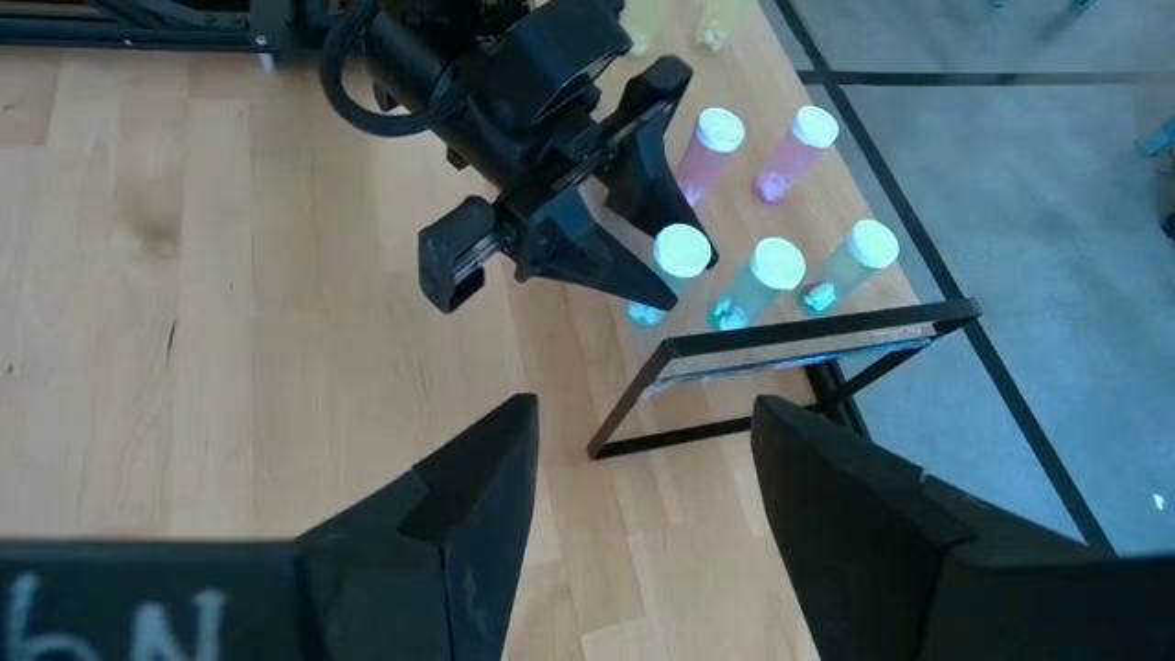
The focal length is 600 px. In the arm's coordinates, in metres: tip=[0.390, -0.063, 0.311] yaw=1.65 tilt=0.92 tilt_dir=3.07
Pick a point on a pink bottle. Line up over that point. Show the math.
Pink bottle: pixel (810, 138)
Spot straight below the gripper: (502, 610)
Offset right in the image ≈ 0.144 m
Offset up in the image ≈ 0.232 m
Image right, in the arm's axes = (cos(yaw), sin(yaw)) = (cos(1.65), sin(1.65)) = (-0.079, 0.997)
Image up, in the arm's axes = (-sin(yaw), cos(yaw)) = (-0.997, -0.079)
Move = offset right · image right + offset up · image up = 0.144 · (-0.079, 0.997) + 0.232 · (-0.997, -0.079) = (-0.243, 0.125) m
Goal = tip + move = (0.390, -0.063) + (-0.243, 0.125) = (0.147, 0.062) m
Distance to move = √((-0.243)² + 0.125²) = 0.273 m
Lined up to begin with (within 0.02 m)? 0.273 ≥ 0.02, so no
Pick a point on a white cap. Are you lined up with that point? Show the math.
White cap: pixel (777, 257)
Spot straight below the gripper: (502, 610)
Offset right in the image ≈ 0.106 m
Offset up in the image ≈ 0.139 m
Image right, in the arm's axes = (cos(yaw), sin(yaw)) = (cos(1.65), sin(1.65)) = (-0.079, 0.997)
Image up, in the arm's axes = (-sin(yaw), cos(yaw)) = (-0.997, -0.079)
Move = offset right · image right + offset up · image up = 0.106 · (-0.079, 0.997) + 0.139 · (-0.997, -0.079) = (-0.147, 0.095) m
Goal = tip + move = (0.390, -0.063) + (-0.147, 0.095) = (0.243, 0.032) m
Distance to move = √((-0.147)² + 0.095²) = 0.175 m
Lined up (within 0.02 m)? 0.175 ≥ 0.02, so no
